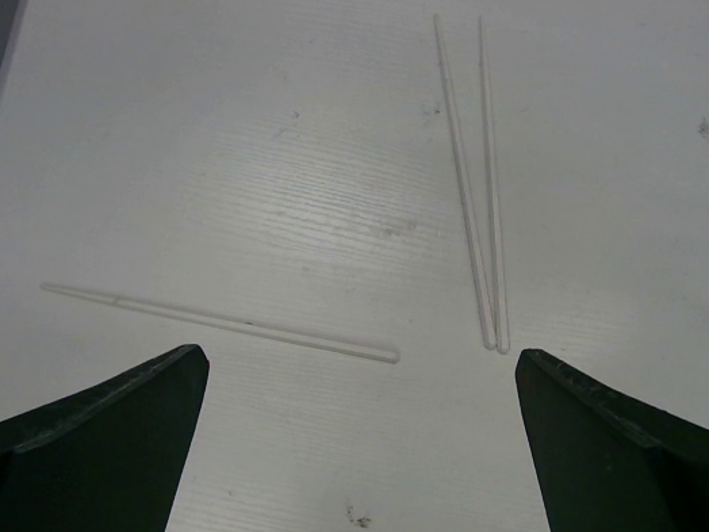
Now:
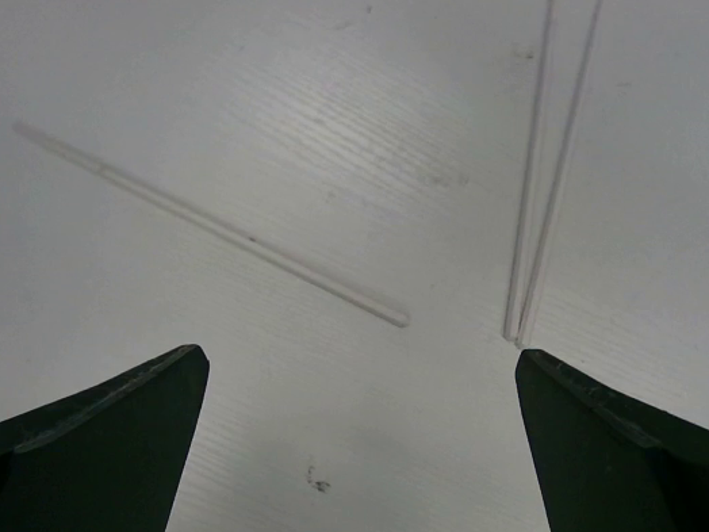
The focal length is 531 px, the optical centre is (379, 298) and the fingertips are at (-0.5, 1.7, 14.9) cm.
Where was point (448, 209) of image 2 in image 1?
[406, 252]
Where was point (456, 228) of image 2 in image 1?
[417, 266]
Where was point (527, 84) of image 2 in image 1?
[442, 133]
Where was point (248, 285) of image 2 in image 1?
[255, 362]
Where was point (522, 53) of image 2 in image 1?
[431, 110]
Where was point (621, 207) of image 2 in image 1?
[554, 208]
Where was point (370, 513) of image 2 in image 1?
out of view
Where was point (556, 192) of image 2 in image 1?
[493, 213]
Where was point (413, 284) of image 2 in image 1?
[394, 324]
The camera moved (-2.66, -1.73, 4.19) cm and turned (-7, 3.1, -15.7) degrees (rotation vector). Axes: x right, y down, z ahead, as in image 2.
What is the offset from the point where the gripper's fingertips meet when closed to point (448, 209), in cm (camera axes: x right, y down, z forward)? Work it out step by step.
Same point in image 1: (406, 252)
Lens distortion: small
Without the rotation = (406, 252) rotated by (7, -3.1, 15.7) degrees = (398, 192)
Disparity in x = 398 - 448 = -50 px
Pixels from centre = 398 - 379 = 19 px
Depth = (focal length * move right - pixels from centre * move ahead) / disparity = (531 * (-2.66) - 19 * 4.19) / (-50) = (-1412.46 - 79.61) / (-50) = -1492.07 / (-50) = 29.8 cm
Right of the camera = (x - centre x) * depth / focal length = (448 - 379) * 29.8 / 531 = 3.9 cm
Down from the camera = (y - centre y) * depth / focal length = (209 - 298) * 29.8 / 531 = -5.0 cm
Offset = (right, down, depth) - fingertips = (3.9, -5.0, 29.8) - (-0.5, 1.7, 14.9) = (4.4, -6.7, 14.9) cm
Between the fingers? no
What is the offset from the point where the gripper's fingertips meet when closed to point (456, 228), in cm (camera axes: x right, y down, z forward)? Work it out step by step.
Same point in image 1: (417, 266)
Lens distortion: small
Without the rotation = (417, 266) rotated by (7, -3.1, 15.7) degrees = (405, 209)
Disparity in x = 405 - 456 = -51 px
Pixels from centre = 405 - 379 = 26 px
Depth = (focal length * move right - pixels from centre * move ahead) / disparity = (531 * (-2.66) - 26 * 4.19) / (-51) = (-1412.46 - 108.94) / (-51) = -1521.4 / (-51) = 29.8 cm
Right of the camera = (x - centre x) * depth / focal length = (456 - 379) * 29.8 / 531 = 4.3 cm
Down from the camera = (y - centre y) * depth / focal length = (228 - 298) * 29.8 / 531 = -3.9 cm
Offset = (right, down, depth) - fingertips = (4.3, -3.9, 29.8) - (-0.5, 1.7, 14.9) = (4.8, -5.6, 14.9) cm
Between the fingers? no
